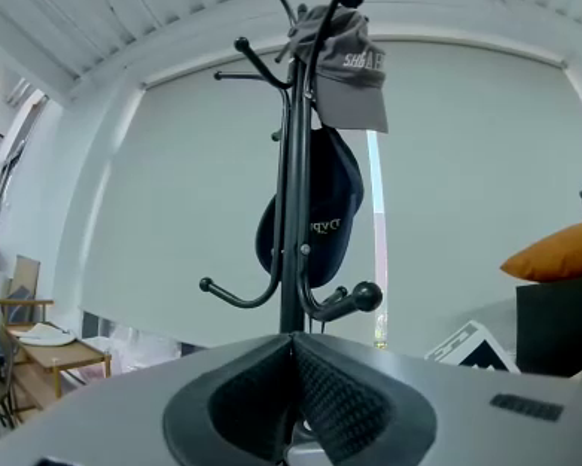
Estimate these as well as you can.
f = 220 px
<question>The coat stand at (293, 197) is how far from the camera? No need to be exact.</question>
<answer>About 288mm from the camera.</answer>
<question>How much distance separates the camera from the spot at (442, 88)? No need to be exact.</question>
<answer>Depth: 963mm.</answer>
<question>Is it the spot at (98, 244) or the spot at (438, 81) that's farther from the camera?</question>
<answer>That would be the spot at (98, 244).</answer>
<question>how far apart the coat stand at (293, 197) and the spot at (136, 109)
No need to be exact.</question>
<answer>2064mm</answer>
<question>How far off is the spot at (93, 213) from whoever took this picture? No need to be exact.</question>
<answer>It's 1278mm away.</answer>
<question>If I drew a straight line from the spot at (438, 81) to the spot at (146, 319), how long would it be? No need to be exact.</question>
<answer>Estimated: 2056mm.</answer>
